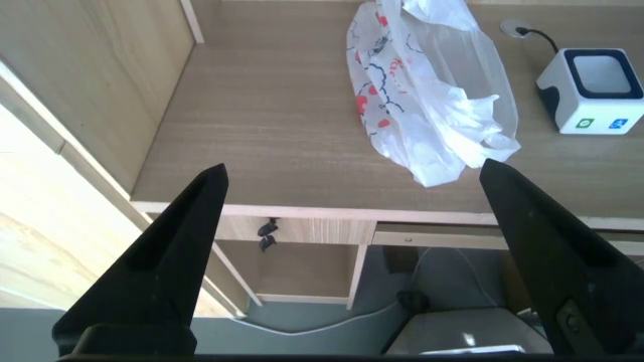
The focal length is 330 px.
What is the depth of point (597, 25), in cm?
62.2
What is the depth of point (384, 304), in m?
1.014
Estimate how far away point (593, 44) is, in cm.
58.9
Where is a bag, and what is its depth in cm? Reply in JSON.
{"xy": [428, 71], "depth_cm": 36.8}
